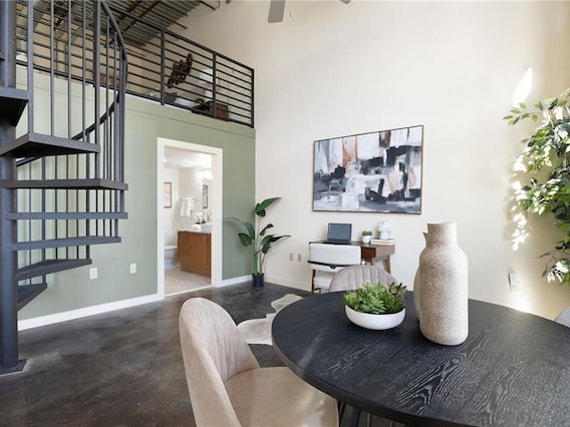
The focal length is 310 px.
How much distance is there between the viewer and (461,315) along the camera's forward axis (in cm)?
100

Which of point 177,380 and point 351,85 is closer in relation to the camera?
point 177,380

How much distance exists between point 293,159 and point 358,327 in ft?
12.0

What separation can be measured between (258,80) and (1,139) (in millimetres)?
3730

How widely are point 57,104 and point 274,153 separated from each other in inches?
109

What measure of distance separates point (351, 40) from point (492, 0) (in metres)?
1.52

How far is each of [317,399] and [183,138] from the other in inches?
146

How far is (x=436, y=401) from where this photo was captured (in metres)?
0.74

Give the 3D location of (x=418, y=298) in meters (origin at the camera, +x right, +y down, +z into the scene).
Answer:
(0.47, 0.30, 1.11)

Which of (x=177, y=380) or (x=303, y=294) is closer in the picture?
(x=177, y=380)

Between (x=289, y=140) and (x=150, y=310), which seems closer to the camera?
(x=150, y=310)

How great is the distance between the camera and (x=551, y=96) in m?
2.85

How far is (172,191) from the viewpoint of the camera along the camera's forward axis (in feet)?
26.5

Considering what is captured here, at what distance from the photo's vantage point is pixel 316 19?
439 cm

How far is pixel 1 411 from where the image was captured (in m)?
1.76

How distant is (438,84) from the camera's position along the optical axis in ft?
11.3

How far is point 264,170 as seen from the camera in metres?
5.00

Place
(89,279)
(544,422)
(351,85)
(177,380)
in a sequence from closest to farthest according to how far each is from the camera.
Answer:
(544,422) → (177,380) → (89,279) → (351,85)

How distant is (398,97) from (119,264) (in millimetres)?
3798

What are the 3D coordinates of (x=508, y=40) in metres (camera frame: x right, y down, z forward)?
(2.15, -1.67, 3.04)

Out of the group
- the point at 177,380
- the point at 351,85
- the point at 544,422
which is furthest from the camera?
the point at 351,85

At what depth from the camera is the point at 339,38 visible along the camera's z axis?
417cm

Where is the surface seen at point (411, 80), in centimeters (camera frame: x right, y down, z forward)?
(146, -153, 362)
